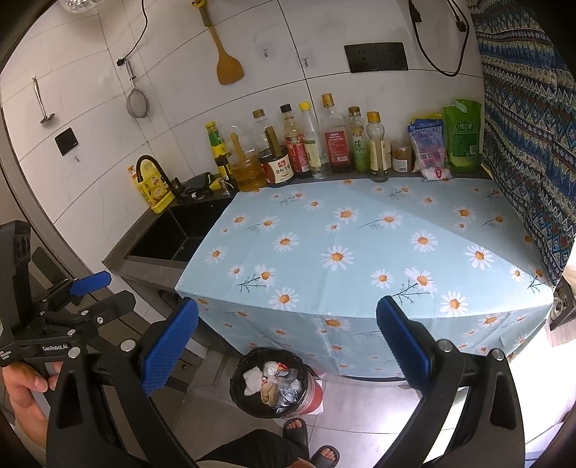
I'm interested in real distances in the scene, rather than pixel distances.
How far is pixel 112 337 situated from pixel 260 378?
68.7 centimetres

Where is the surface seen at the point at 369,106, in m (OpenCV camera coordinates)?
(0.247, -0.390, 0.531)

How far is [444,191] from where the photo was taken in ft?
1.54

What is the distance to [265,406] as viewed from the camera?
0.55 m

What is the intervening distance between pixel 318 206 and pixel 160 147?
2.649ft

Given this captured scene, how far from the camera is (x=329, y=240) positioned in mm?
470

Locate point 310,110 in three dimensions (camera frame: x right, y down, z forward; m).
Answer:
(0.071, -0.364, 0.550)

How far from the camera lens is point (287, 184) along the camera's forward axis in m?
0.71

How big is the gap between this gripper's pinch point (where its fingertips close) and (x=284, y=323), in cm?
31.9

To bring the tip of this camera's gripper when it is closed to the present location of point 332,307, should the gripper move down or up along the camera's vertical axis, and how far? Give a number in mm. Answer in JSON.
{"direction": "down", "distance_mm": 79}

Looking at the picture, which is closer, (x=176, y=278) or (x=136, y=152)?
(x=176, y=278)

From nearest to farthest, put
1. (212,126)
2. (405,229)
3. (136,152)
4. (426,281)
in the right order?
(426,281) → (405,229) → (212,126) → (136,152)

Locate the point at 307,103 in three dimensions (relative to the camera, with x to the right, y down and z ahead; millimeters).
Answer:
(62, -373, 528)

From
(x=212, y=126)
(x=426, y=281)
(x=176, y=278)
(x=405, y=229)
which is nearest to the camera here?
(x=426, y=281)

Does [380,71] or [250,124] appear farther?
[250,124]

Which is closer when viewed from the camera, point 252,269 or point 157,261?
point 252,269

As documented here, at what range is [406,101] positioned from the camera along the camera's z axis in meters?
0.48

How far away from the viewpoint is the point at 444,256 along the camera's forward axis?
342mm

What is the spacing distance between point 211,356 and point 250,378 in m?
0.74

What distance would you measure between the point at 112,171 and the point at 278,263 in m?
0.83

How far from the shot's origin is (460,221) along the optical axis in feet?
1.26

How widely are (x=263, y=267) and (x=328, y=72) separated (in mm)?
566

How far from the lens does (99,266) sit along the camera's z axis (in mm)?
666

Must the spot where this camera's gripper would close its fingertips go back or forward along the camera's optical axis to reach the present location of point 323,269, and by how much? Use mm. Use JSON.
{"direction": "forward", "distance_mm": 289}

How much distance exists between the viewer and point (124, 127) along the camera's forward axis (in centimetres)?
71.4

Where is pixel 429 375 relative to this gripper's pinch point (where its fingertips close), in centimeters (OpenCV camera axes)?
(5.2, 1.4, -7.3)

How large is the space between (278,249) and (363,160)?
0.38 meters
